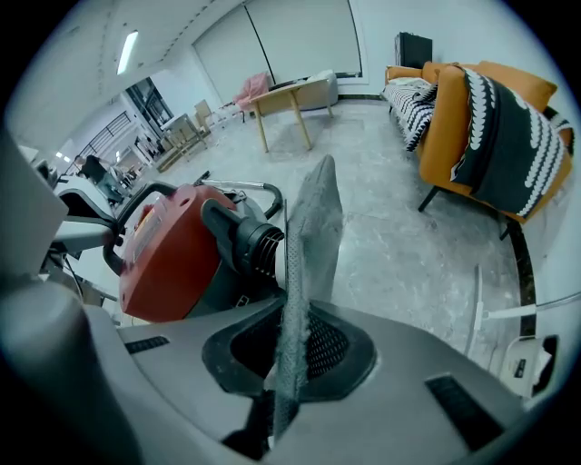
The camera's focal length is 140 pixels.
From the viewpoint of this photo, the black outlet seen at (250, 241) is 12.2 cm away.
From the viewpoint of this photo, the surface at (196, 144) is 275.1 cm away.
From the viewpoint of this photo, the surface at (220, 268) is 13.6 cm away.
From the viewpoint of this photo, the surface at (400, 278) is 38.6 cm away.
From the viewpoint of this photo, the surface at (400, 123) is 47.6 cm away.
